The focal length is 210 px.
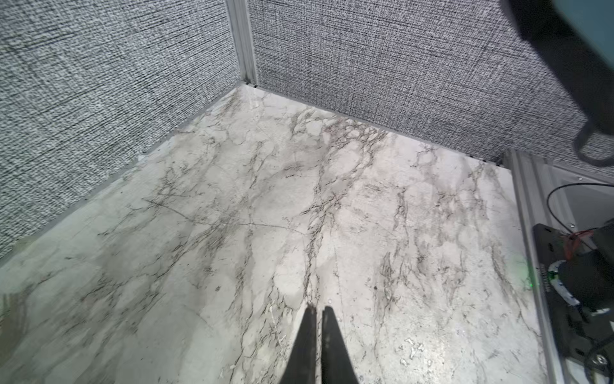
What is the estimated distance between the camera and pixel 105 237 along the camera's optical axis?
318mm

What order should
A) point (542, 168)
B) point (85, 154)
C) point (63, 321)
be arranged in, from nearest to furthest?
point (63, 321)
point (85, 154)
point (542, 168)

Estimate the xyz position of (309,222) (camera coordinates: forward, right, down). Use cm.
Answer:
(35.6, -0.8, 4.2)

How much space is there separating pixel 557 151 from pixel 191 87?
84.0 centimetres

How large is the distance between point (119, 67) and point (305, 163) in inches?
14.08

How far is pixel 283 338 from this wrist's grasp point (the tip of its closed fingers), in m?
0.03

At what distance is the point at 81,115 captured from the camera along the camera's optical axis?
34.7cm

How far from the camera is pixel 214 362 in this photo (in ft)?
0.80

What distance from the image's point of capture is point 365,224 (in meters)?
0.36

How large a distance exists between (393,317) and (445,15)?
503mm

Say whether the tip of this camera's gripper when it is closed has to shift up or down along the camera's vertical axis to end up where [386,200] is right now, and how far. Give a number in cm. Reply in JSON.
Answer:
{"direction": "up", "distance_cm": 4.2}

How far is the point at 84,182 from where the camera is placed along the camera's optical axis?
370 mm

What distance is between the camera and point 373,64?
0.51 meters

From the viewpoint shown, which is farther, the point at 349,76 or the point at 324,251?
the point at 349,76

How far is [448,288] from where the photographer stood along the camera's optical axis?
31.0cm

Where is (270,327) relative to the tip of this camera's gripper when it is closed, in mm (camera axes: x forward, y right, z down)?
(171, -54, 103)

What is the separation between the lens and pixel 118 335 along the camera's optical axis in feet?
0.82

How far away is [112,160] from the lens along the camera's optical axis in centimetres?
39.9

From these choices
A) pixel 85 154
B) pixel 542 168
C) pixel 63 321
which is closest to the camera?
pixel 63 321

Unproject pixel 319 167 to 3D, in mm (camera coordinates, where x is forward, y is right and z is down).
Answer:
(430, 11, -52)

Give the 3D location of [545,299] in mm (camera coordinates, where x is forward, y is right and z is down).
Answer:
(309, 334, 140)

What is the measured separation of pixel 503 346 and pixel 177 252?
0.46 metres

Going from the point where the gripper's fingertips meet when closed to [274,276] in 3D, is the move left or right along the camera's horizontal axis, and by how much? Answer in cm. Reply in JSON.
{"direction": "left", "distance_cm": 5.5}

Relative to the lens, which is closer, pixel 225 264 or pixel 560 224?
pixel 225 264

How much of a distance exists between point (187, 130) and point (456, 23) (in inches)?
22.57

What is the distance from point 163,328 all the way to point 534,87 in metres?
0.73

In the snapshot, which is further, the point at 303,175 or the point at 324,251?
the point at 303,175
